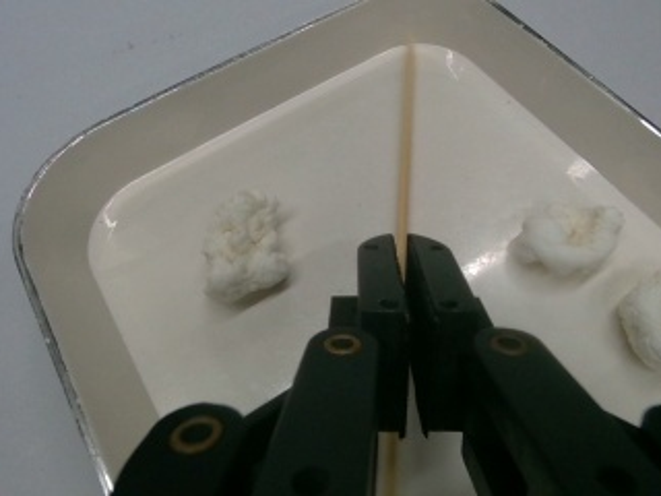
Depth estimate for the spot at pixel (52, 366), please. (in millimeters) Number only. 116
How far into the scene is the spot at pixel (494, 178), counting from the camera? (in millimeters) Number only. 129
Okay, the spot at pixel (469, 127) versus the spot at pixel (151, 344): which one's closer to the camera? spot at pixel (151, 344)
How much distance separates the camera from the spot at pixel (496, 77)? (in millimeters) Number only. 143
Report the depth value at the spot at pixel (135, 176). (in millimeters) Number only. 134
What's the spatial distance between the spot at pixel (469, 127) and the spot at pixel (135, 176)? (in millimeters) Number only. 102
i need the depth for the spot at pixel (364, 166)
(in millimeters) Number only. 134
